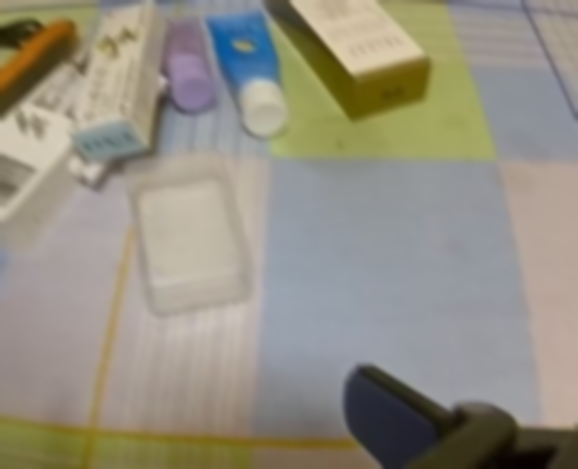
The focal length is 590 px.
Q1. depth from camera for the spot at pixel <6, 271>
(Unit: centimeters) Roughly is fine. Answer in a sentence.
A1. In this image, the depth of the spot at pixel <6, 271> is roughly 32 centimeters.

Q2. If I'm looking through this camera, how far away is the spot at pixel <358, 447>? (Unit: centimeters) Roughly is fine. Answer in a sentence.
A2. The distance between the lens and the spot at pixel <358, 447> is 27 centimeters.

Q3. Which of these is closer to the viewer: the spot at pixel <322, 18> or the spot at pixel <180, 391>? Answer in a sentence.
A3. Of the spot at pixel <180, 391> and the spot at pixel <322, 18>, the one nearer the lens is the spot at pixel <180, 391>.

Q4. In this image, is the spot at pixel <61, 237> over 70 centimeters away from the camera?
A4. No

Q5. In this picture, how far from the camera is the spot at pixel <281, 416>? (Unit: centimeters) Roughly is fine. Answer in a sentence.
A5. The spot at pixel <281, 416> lies at roughly 28 centimeters from the camera.

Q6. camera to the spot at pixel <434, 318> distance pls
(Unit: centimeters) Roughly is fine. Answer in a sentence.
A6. From the lens, the spot at pixel <434, 318> is about 31 centimeters away.

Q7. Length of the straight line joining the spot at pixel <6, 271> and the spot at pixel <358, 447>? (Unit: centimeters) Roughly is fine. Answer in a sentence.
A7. Between the spot at pixel <6, 271> and the spot at pixel <358, 447>, the distance is 21 centimeters.

